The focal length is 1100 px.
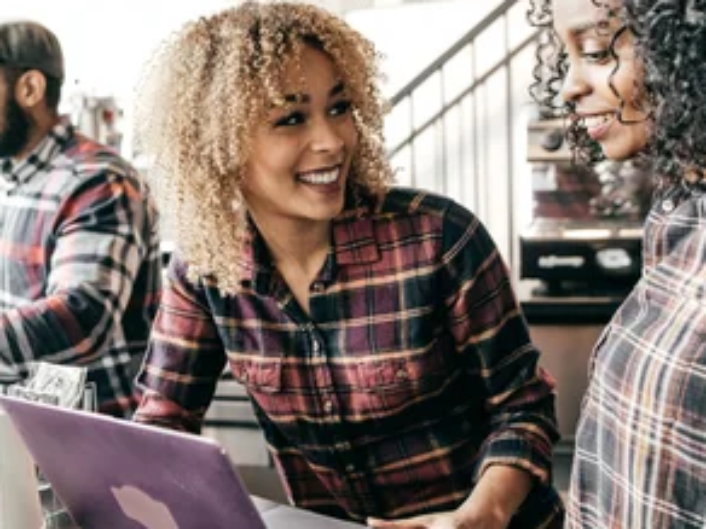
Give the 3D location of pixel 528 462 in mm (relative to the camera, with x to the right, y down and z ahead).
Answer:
(214, 249, 1426)

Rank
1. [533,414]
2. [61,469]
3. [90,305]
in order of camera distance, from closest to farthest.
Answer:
[61,469] < [533,414] < [90,305]

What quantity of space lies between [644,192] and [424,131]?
146cm

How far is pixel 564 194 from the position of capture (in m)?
4.22

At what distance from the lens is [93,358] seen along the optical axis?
232cm

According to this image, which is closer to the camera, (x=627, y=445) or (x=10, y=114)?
(x=627, y=445)

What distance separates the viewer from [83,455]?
3.52 feet

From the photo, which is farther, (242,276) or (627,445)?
(242,276)

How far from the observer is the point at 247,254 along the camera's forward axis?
1.57 m

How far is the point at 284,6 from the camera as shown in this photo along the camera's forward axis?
1.61 meters

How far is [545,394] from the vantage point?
5.04 ft

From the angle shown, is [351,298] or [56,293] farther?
[56,293]

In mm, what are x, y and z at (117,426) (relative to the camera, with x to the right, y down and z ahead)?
(-218, 150, 991)

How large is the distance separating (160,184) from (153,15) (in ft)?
14.0

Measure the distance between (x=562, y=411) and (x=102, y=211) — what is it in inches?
77.0

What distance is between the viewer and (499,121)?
17.4 ft

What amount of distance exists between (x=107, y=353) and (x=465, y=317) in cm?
105

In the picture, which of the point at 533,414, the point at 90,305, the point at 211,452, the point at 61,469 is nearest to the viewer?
the point at 211,452

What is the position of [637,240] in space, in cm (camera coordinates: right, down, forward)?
(89, -8, 372)

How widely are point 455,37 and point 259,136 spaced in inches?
155

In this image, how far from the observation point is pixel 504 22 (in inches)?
207

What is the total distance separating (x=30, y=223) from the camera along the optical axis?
248 centimetres

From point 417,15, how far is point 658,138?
4469 mm
